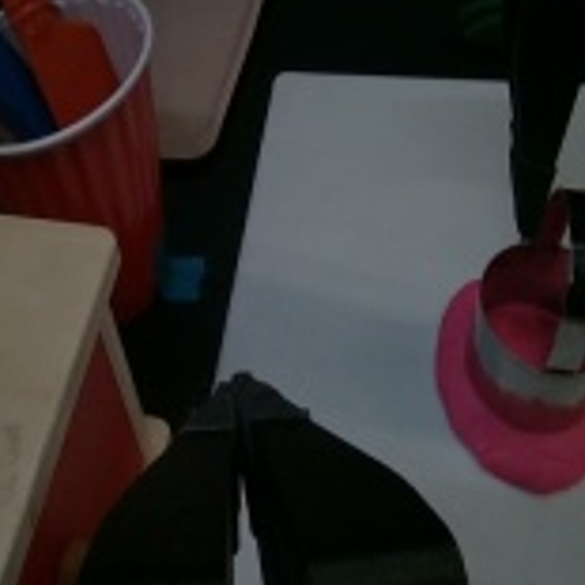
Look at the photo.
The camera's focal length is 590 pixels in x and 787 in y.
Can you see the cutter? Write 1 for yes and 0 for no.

1

